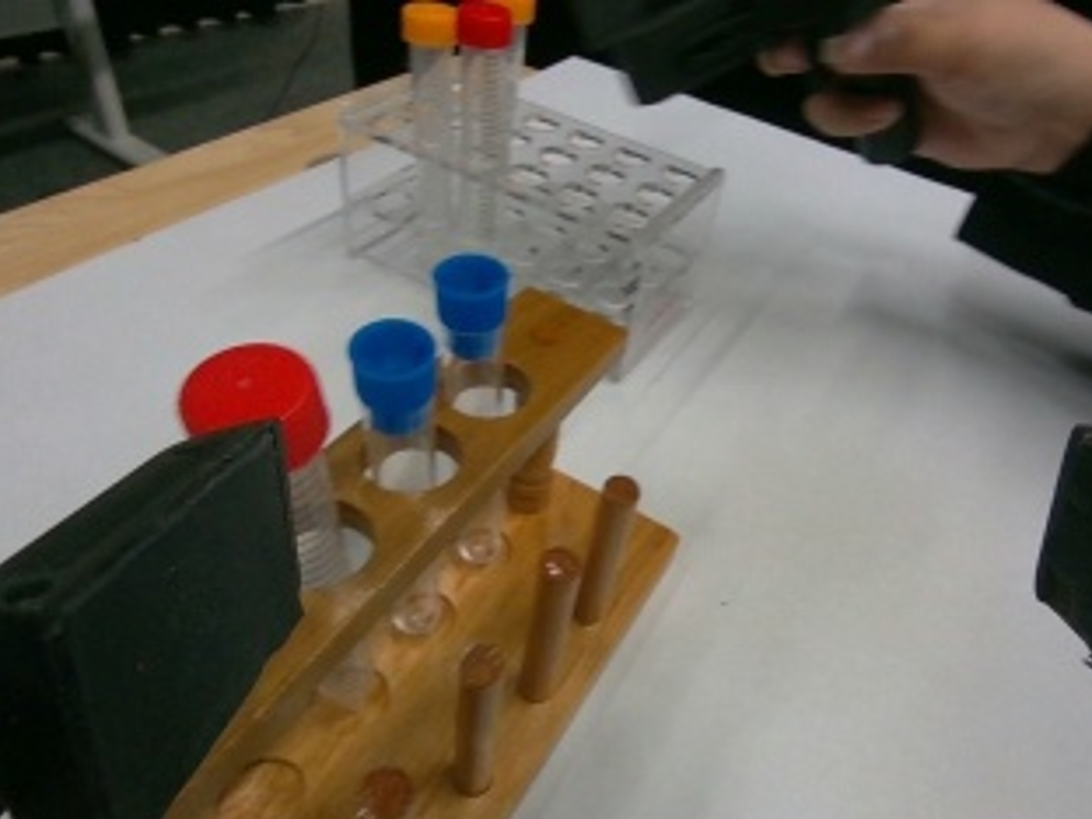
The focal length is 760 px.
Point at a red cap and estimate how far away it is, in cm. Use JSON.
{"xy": [253, 383], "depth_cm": 11.5}
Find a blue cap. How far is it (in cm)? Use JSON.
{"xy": [390, 348], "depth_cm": 14.6}
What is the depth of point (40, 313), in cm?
31.4
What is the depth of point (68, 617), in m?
0.054
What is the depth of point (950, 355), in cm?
38.5
